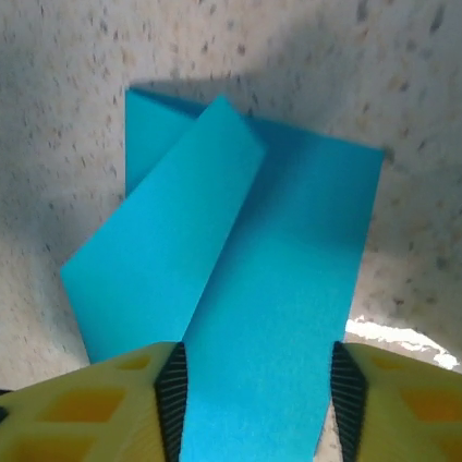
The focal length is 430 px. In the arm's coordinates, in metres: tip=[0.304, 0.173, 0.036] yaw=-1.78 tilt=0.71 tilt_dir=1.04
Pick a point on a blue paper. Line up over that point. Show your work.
Blue paper: at (271, 312)
Where the gripper would land: (327, 312)
Offset right in the image: about -0.019 m
Offset up in the image: about -0.006 m
Image right, in the arm's axes = (cos(yaw), sin(yaw)) = (cos(-1.78), sin(-1.78)) = (-0.208, -0.978)
Image up, in the arm's axes = (-sin(yaw), cos(yaw)) = (0.978, -0.208)
Move = offset right * image right + offset up * image up = -0.019 * (-0.208, -0.978) + (-0.006) * (0.978, -0.208) = (-0.002, 0.020) m
Goal = tip + move = (0.304, 0.173) + (-0.002, 0.020) = (0.302, 0.193) m
Length of the move = sqrt((-0.002)^2 + 0.020^2) = 0.02010 m
Lined up before the move (within 0.02 m)? 0.02010 >= 0.02, so no
